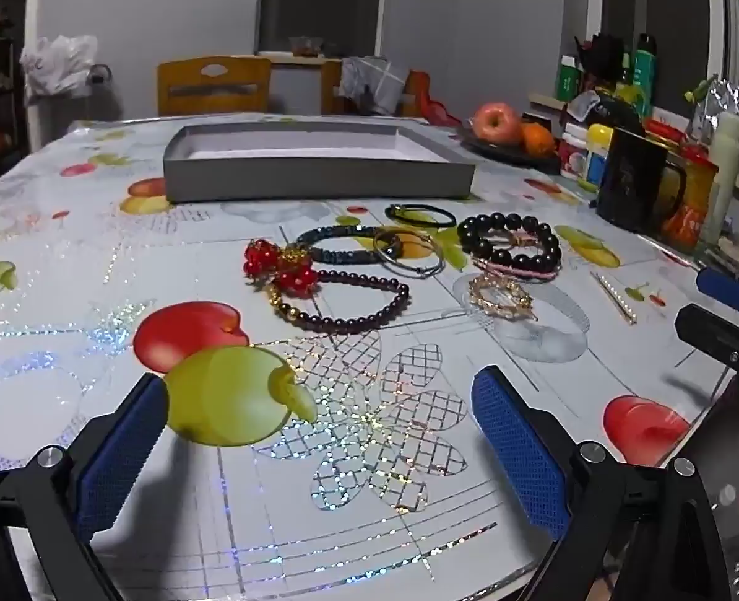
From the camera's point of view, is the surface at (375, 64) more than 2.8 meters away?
no
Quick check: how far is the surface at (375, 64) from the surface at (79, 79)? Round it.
I get 1.08 meters.
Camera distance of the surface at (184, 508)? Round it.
0.09 meters.
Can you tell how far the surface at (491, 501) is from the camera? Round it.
That's 0.11 meters.
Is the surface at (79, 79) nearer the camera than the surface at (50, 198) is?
no
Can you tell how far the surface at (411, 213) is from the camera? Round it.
Depth: 0.32 meters.
